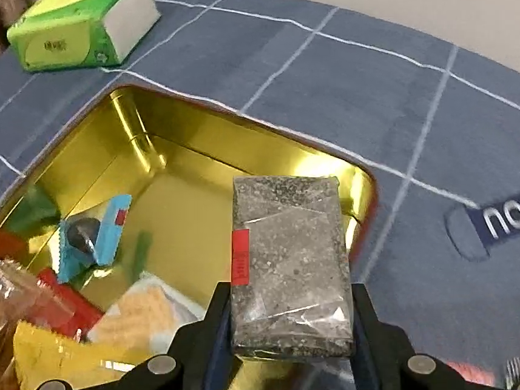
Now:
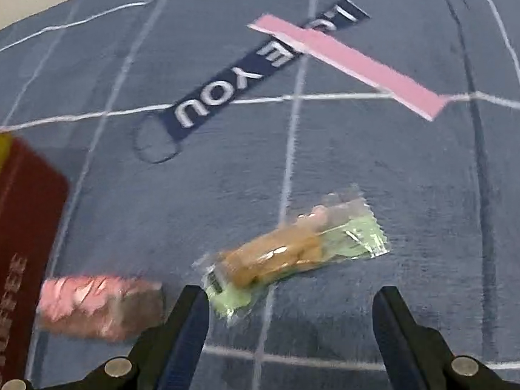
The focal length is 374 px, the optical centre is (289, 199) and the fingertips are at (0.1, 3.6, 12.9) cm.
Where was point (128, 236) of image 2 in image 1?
[442, 319]
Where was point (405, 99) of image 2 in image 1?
out of view
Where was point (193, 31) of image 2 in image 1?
[484, 134]
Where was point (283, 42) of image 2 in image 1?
out of view
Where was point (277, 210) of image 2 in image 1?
out of view
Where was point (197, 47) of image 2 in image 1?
[488, 152]
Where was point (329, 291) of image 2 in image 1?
out of view
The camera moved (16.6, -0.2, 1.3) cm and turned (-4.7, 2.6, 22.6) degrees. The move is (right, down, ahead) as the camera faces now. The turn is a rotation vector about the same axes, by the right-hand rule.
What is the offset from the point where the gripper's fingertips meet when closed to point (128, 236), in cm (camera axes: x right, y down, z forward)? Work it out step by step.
Match in image 1: (442, 319)
Lens distortion: too large to triangulate
Estimated depth ~ 17.1 cm
Right of the camera ~ -7.9 cm
Down from the camera ~ 1.8 cm
Offset = (right, down, depth) - fingertips = (-7.9, 1.8, 17.1) - (0.1, 3.6, 12.9) = (-8.0, -1.8, 4.2) cm
If I closed now, would that point be between the fingertips? no
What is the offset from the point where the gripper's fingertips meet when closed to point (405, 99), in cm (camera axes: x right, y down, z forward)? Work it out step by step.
Match in image 1: out of view, so can't triangulate
Estimated depth ~ 17.5 cm
Right of the camera ~ 5.8 cm
Down from the camera ~ -5.0 cm
Offset = (right, down, depth) - fingertips = (5.8, -5.0, 17.5) - (0.1, 3.6, 12.9) = (5.7, -8.6, 4.6) cm
If I closed now, would that point be between the fingertips? no
